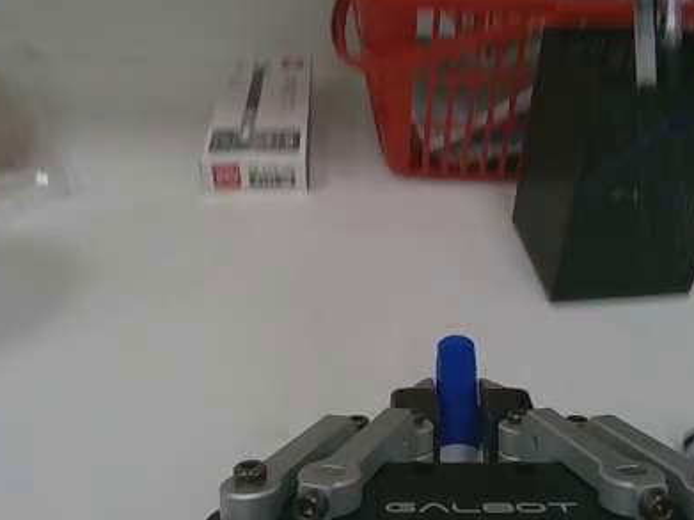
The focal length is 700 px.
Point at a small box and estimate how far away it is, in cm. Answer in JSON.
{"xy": [256, 149], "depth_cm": 38.3}
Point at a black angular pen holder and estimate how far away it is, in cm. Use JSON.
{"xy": [627, 162], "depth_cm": 28.6}
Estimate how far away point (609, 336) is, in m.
0.31
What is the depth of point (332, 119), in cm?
46.6
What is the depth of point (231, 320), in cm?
30.7
